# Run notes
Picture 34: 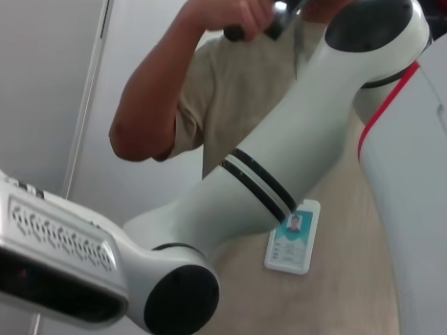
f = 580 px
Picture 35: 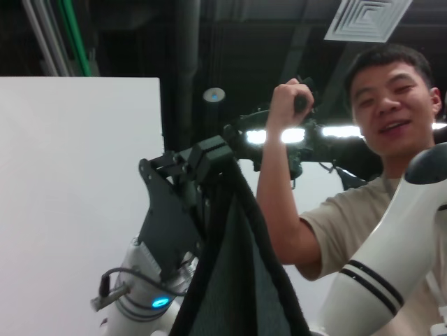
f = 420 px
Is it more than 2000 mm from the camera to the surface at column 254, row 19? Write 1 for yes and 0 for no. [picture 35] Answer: 1
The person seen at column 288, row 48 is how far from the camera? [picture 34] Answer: 855 mm, roughly.
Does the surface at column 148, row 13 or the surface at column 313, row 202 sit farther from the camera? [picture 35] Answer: The surface at column 148, row 13 is farther.
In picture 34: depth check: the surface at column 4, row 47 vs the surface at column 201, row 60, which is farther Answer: Looks like the surface at column 4, row 47.
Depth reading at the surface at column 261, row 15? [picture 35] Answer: It's roughly 2990 mm from the lens.
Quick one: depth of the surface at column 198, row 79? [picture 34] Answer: Close to 876 mm.
